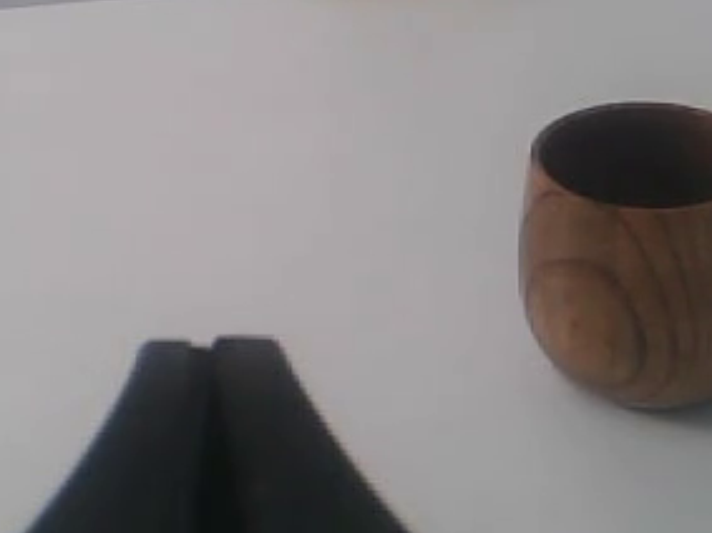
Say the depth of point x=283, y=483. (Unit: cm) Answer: The depth is 9.2 cm.
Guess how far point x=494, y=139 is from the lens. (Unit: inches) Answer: Estimated at 21.4 in.
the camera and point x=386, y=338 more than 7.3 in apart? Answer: Yes
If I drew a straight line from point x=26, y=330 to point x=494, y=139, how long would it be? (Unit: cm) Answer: 21.6 cm
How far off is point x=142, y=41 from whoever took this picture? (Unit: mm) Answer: The camera is 653 mm from point x=142, y=41.
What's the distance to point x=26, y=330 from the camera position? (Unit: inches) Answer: Around 17.9 in.
